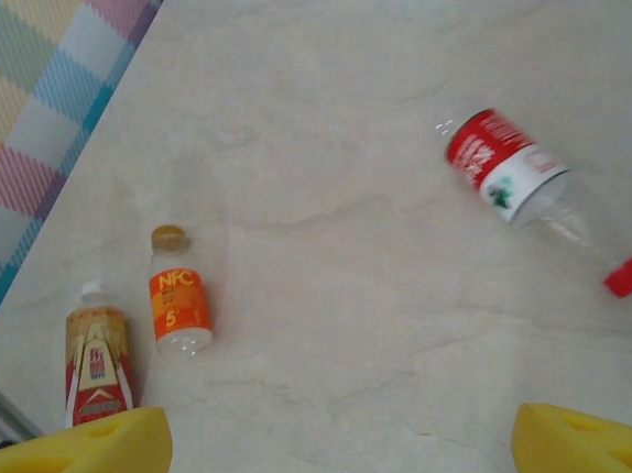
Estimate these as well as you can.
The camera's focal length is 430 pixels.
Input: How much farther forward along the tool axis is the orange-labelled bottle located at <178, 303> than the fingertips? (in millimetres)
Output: 326 mm
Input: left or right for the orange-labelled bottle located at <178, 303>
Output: left
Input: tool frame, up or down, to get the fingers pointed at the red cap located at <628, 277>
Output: down
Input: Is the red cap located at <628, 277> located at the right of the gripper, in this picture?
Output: yes
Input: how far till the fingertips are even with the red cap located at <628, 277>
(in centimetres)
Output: 21.8 cm
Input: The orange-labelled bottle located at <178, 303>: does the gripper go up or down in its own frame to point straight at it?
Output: down
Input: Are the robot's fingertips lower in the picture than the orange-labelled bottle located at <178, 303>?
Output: yes
